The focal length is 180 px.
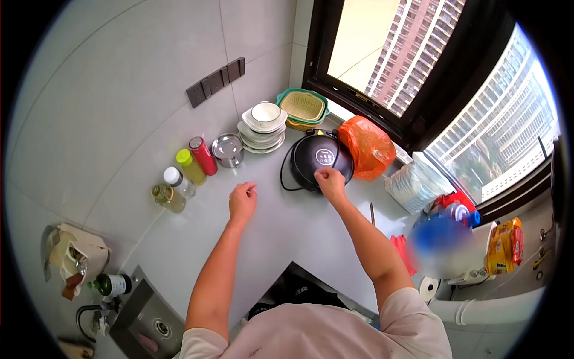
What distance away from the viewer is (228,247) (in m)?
0.398

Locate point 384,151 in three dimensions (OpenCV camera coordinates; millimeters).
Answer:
(443, -132, 734)

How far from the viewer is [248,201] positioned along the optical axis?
501 millimetres

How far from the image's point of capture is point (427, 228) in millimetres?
667

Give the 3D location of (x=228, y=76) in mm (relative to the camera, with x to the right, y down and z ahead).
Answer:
(-219, -398, 593)

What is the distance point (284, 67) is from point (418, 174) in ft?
2.751

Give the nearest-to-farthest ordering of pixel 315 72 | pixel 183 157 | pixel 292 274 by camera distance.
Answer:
pixel 183 157 → pixel 315 72 → pixel 292 274

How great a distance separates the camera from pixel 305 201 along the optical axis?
0.763m

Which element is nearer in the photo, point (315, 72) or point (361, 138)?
point (361, 138)

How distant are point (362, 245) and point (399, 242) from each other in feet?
1.529

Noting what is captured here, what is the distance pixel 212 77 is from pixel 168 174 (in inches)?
14.92

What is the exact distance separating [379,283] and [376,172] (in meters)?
0.565

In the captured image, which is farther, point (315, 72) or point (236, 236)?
point (315, 72)

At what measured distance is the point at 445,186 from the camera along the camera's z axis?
22.89 inches

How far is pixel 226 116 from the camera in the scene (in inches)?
29.91

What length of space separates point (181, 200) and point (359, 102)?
994mm

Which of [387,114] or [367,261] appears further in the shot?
[387,114]

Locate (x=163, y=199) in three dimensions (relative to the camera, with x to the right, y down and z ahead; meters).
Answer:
(-0.463, 0.068, 0.581)

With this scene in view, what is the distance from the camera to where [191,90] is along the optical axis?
1.651 feet

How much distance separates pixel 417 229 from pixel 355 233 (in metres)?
0.575

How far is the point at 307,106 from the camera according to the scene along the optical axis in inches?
37.40

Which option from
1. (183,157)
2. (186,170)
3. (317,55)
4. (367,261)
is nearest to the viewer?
(367,261)

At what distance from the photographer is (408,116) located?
71.9 cm
